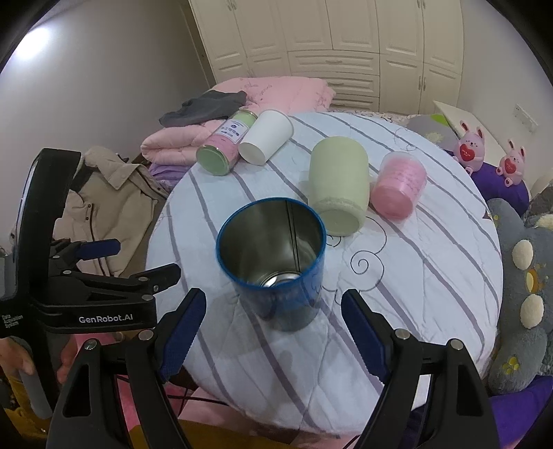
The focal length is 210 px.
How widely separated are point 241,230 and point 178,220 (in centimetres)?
19.7

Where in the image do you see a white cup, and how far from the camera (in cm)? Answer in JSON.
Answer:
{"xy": [266, 140], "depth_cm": 31.1}

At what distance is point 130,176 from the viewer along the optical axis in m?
0.693

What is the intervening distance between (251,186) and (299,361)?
0.245 m

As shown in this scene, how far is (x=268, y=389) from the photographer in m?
0.156

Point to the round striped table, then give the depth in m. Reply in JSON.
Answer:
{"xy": [415, 276], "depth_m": 0.187}

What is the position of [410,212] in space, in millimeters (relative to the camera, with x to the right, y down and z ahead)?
(156, -28, 205)

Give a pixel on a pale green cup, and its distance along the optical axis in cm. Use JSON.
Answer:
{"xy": [340, 183], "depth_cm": 20.3}

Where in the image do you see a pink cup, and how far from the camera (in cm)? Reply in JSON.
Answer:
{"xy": [397, 187], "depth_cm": 19.9}

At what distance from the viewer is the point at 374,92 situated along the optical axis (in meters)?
1.404

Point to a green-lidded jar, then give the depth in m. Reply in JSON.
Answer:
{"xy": [225, 145], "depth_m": 0.310}

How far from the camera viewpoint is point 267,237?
0.545 ft

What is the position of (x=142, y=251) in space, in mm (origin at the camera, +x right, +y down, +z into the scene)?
(-486, 53, 688)

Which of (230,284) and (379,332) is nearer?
(379,332)

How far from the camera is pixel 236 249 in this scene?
14.7 cm

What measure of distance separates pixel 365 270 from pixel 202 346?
0.186 meters

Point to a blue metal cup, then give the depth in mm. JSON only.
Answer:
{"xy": [277, 263], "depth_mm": 195}

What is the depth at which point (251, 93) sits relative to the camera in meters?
1.039

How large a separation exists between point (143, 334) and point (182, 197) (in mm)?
306

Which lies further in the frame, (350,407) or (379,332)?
(350,407)

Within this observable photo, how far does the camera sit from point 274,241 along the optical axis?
6.75 inches

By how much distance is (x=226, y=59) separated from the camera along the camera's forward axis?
1.508 m

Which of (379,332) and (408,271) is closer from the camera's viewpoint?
(379,332)
